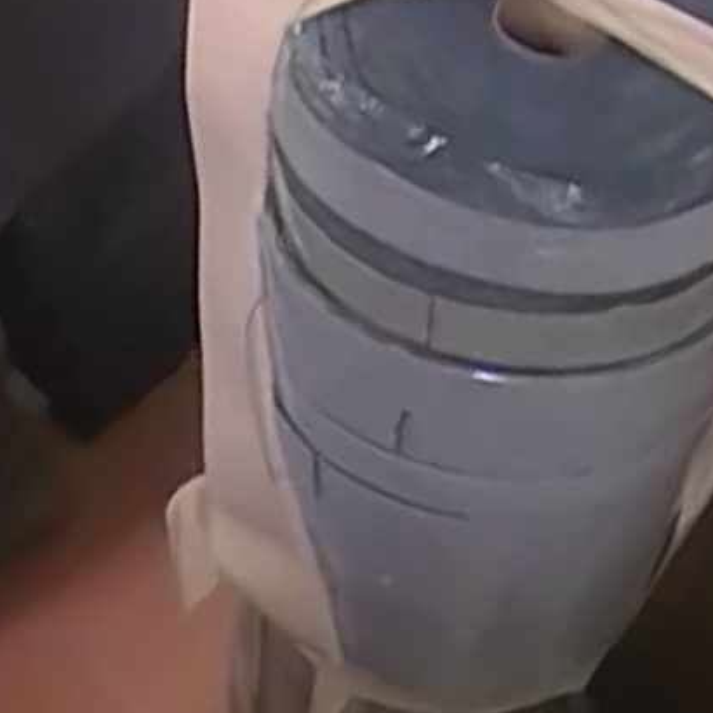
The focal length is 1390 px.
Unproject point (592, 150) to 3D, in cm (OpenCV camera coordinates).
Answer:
(7.1, -6.2, 42.5)

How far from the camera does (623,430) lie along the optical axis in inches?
18.13

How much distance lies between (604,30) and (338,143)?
103 millimetres

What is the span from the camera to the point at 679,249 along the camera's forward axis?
1.352 ft

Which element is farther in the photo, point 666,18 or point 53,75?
point 53,75

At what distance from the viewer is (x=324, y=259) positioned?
1.463ft

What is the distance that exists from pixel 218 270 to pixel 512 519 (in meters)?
0.139

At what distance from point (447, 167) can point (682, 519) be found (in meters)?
0.241

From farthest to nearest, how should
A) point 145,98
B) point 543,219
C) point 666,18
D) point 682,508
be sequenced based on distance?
point 145,98, point 682,508, point 666,18, point 543,219

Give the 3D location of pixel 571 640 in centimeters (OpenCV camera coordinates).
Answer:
(9.7, 12.8, 61.6)

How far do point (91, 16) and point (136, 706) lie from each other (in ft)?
2.015

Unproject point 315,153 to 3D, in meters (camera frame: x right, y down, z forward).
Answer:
(-0.013, -0.062, 0.434)

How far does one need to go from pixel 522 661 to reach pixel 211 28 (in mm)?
311

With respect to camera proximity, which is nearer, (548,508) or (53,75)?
(548,508)

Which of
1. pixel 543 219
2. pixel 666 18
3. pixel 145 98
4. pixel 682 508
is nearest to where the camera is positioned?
pixel 543 219

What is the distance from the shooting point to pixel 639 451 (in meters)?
0.481

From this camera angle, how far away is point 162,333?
4.062 ft

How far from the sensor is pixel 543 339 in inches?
16.74

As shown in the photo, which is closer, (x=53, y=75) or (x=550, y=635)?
(x=550, y=635)

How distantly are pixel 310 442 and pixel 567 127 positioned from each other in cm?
14.9

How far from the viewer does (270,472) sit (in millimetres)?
535

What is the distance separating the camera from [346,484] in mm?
505

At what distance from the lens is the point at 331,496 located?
517mm
